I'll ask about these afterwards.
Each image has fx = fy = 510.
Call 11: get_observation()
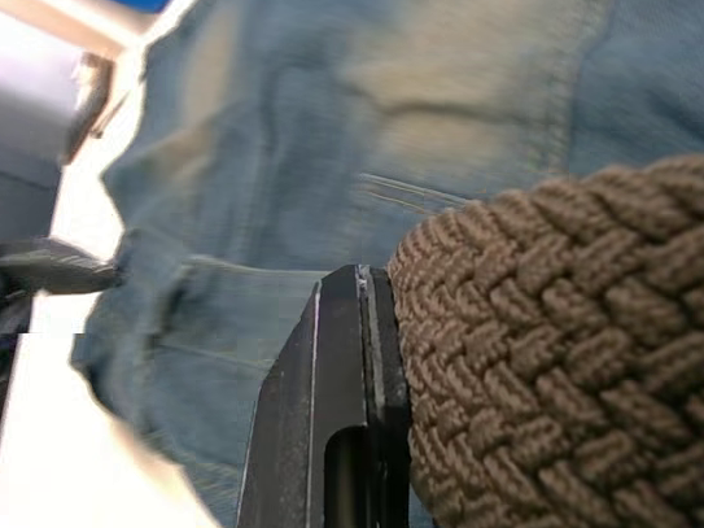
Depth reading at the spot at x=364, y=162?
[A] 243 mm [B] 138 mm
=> A
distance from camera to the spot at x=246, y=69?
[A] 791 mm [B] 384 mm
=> B
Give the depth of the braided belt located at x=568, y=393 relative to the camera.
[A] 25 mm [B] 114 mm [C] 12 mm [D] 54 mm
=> D
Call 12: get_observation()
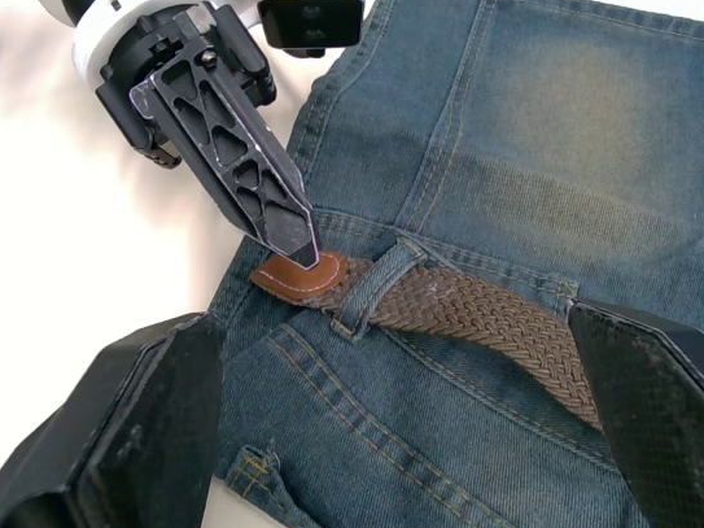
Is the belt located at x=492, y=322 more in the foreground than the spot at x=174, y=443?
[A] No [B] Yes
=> A
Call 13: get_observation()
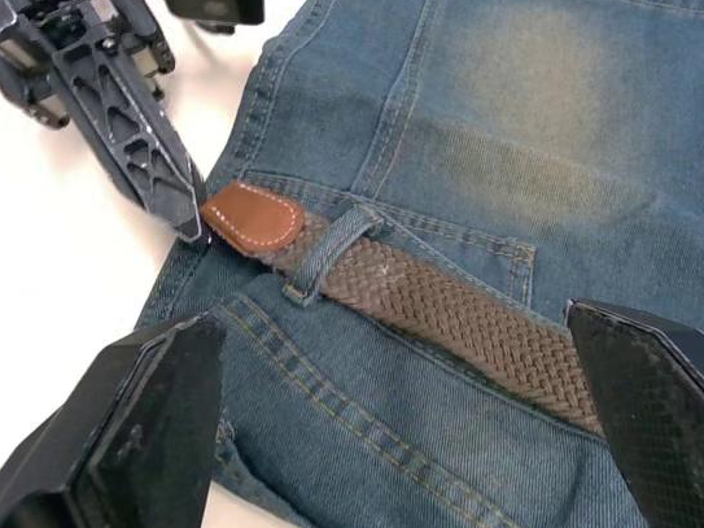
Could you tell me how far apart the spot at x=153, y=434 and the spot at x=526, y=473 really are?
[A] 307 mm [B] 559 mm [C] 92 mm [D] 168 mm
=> D
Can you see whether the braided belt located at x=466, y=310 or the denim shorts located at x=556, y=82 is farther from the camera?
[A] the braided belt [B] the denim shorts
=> B
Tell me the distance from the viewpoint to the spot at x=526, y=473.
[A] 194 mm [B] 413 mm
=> A
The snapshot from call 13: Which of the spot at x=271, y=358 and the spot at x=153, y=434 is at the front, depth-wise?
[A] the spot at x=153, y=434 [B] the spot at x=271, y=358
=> A
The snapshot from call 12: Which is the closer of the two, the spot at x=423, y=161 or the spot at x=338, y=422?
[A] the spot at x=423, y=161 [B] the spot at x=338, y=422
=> B
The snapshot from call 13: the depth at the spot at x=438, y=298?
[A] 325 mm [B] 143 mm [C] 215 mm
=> C
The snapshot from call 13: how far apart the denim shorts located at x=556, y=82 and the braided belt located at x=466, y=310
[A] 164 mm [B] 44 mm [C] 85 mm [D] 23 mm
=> A
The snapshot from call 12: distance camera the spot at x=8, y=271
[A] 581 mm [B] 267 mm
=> B
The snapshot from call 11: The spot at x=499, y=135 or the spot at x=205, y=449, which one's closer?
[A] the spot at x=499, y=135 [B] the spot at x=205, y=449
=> A
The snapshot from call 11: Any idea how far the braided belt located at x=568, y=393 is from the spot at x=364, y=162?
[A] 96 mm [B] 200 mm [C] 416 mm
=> B
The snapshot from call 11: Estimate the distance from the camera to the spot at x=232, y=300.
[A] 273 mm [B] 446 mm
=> A
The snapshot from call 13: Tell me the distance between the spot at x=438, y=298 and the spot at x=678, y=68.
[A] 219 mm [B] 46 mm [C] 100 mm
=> A
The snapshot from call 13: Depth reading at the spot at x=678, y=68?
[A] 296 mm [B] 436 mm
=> A
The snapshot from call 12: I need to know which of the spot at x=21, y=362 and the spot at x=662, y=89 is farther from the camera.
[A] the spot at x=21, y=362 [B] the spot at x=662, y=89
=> B
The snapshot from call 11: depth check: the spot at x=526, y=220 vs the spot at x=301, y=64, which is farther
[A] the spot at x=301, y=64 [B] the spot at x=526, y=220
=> A
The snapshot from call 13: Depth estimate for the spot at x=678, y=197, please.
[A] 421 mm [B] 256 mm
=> B
